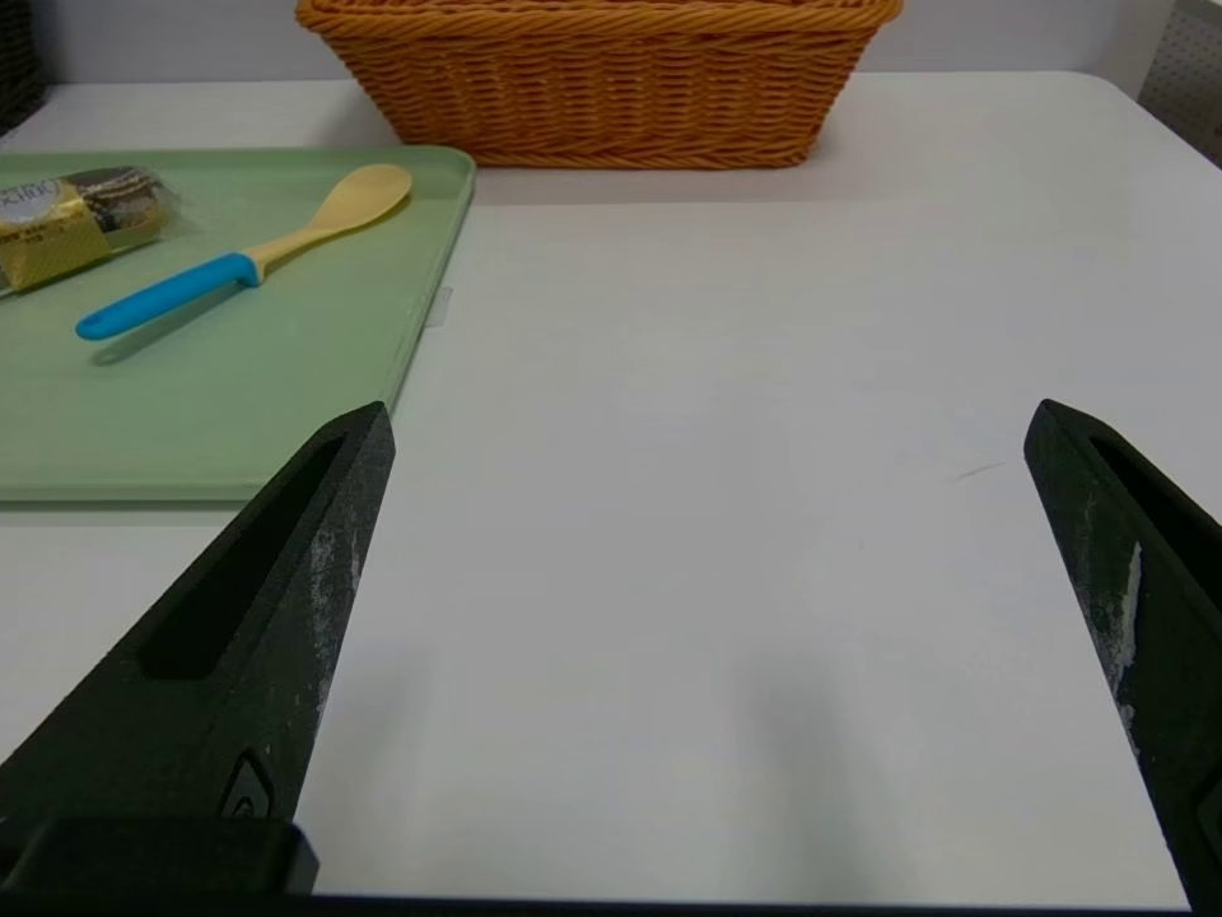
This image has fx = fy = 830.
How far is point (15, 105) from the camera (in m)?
0.524
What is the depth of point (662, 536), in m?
0.251
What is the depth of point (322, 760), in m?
0.200
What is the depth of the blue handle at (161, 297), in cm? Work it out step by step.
Physical size: about 7.3 cm
Edges: (75, 328), (255, 265)
Size in the image = sqrt((255 - 75)^2 + (328 - 265)^2) = 191 px
Distance from the camera = focal length * physical size / size in the image = 830 * 7.3 / 191 = 31.7 cm
